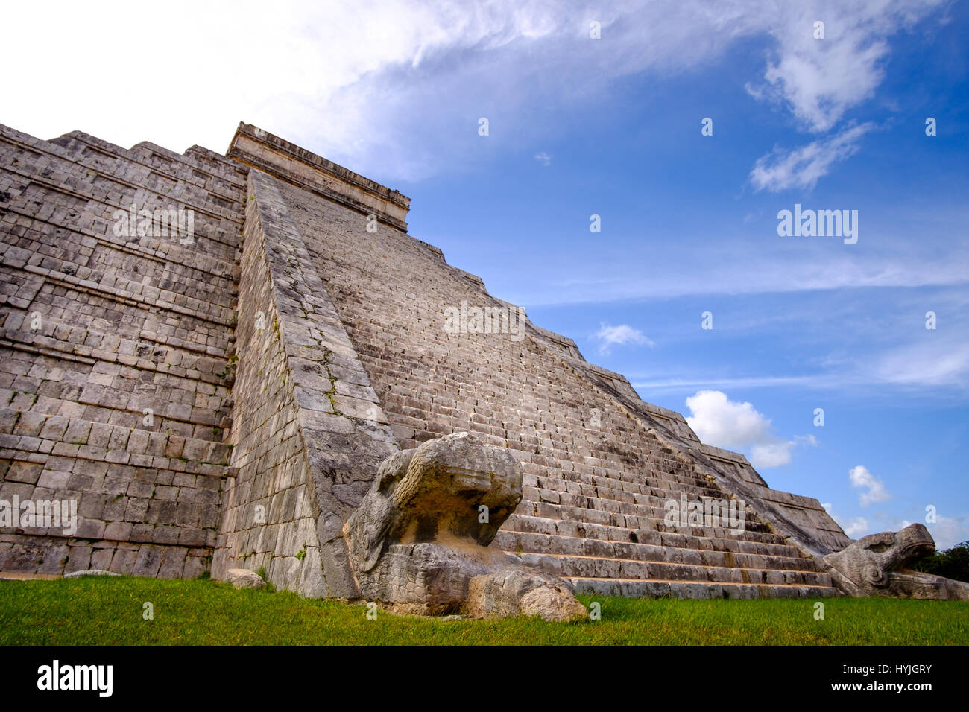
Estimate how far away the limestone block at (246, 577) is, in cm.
439.1
